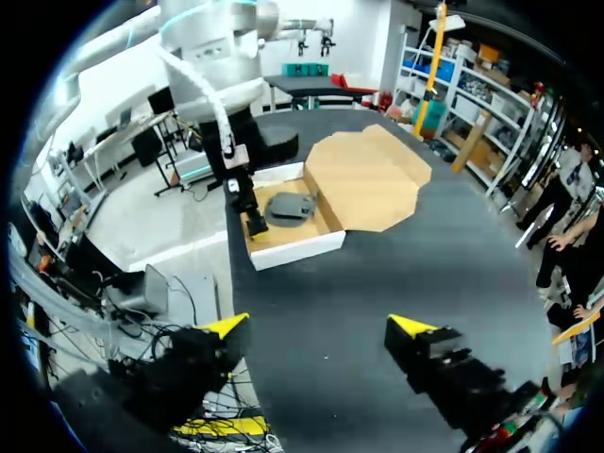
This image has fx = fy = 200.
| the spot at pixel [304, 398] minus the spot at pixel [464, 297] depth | -8.3 cm. |
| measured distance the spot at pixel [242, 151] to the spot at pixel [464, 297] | 41.5 cm. |
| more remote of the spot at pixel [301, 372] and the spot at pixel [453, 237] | The spot at pixel [453, 237]. |
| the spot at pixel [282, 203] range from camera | 35.7 cm. |
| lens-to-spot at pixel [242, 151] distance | 18.7 cm. |
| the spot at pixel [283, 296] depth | 27.4 cm. |
